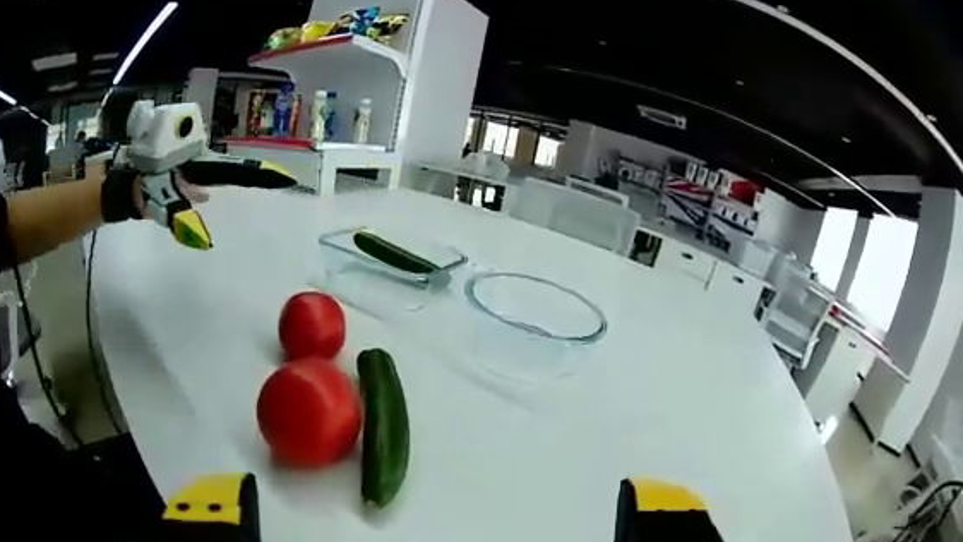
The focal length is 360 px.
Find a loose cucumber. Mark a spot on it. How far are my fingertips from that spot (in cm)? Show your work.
Where the fingertips would meet: at (465, 455), depth ≈ 12.8 cm
Loose cucumber: at (382, 424), depth ≈ 24.6 cm
Ahead = object depth - fingertip depth = 24.6 - 12.8 = 11.8 cm
Right of the fingertips ≈ -4.9 cm
Down from the fingertips ≈ 2.8 cm
Straight-line distance = √(ahead² + right² + down²) = √(11.8² + (-4.9)² + 2.8²) = 13.1 cm
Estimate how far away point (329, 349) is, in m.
0.331
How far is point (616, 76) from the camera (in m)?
3.763
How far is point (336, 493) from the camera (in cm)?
21.6
